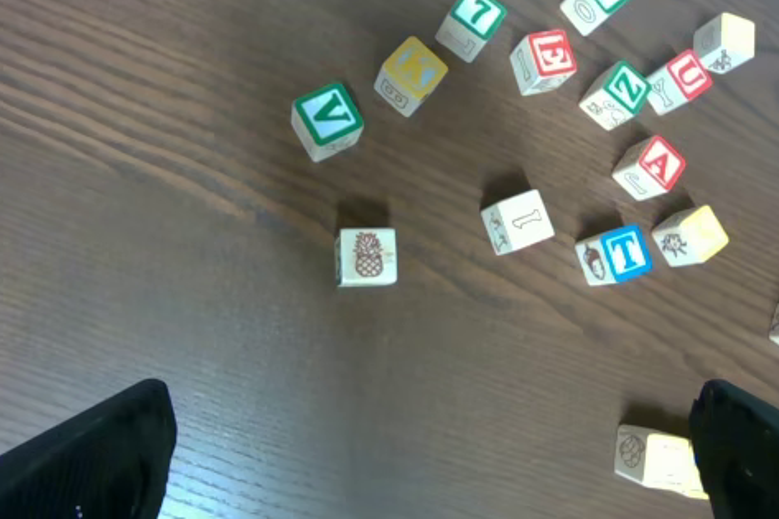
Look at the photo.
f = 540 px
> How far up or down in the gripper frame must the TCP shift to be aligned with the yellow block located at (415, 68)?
Up by 15 millimeters.
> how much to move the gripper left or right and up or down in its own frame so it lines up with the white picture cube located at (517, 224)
Right by 53 millimeters; down by 69 millimeters.
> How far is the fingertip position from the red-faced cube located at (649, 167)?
304 millimeters.
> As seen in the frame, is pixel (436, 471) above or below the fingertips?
Below.
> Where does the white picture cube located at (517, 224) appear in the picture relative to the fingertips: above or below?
Above.
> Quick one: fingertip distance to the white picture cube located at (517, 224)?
231 millimeters.
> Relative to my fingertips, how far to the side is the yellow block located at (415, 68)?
Left by 8 millimeters.
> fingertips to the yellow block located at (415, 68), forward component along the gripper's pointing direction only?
255 millimeters.
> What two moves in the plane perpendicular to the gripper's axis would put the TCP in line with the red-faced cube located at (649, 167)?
Right by 146 millimeters; down by 50 millimeters.
